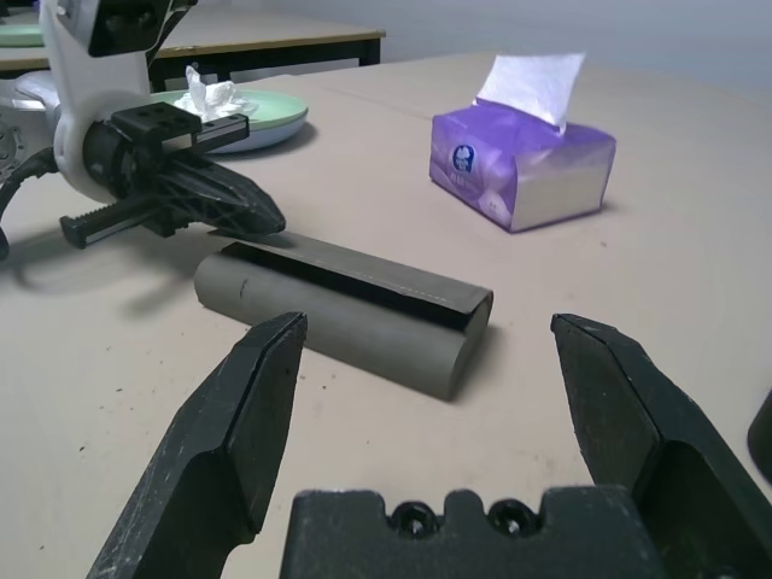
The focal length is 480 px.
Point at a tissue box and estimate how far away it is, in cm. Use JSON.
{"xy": [528, 175], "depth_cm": 33.5}
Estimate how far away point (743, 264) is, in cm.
32.4
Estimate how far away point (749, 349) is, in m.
0.249
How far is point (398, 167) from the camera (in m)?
0.460
